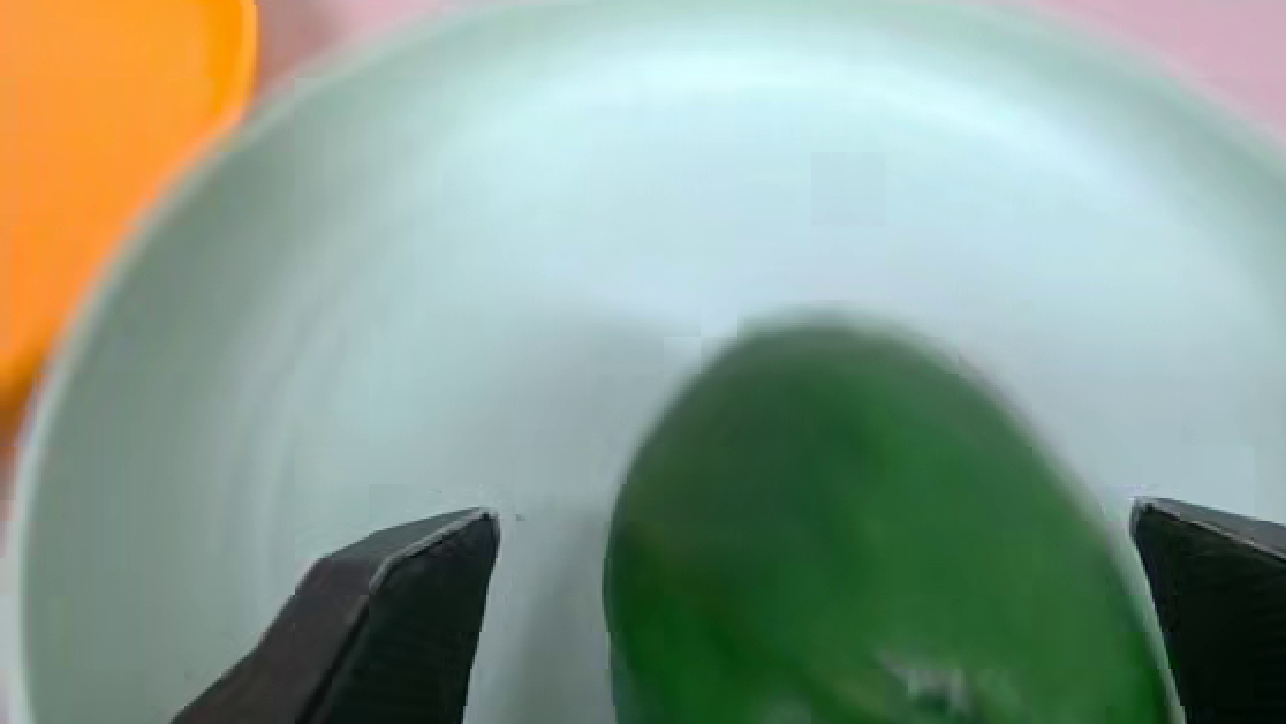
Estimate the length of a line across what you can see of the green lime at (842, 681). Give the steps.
Physical span ≈ 5.3 cm
Edges: (611, 681), (1162, 681)
Span in the image = 1162 − 611 = 551 px
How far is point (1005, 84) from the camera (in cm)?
15.9
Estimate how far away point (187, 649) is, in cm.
10.7
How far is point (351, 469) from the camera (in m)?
0.12
